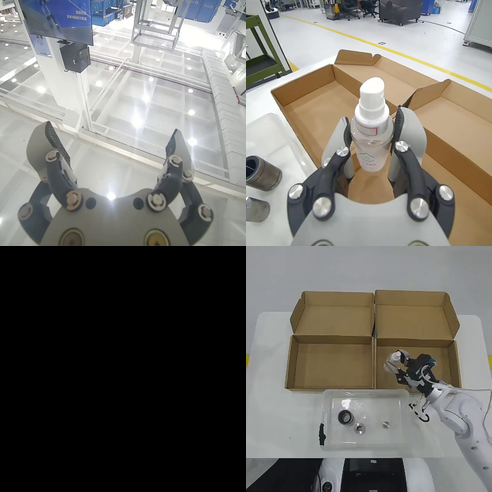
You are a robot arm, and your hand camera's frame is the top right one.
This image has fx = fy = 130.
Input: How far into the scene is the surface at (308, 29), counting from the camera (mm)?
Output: 3049
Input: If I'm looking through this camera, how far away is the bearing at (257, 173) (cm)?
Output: 23.5
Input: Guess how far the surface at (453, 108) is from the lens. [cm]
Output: 34.4
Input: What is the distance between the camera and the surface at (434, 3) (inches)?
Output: 137.0
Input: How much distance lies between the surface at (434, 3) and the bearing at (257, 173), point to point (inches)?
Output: 213.2
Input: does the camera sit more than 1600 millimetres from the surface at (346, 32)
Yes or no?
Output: yes
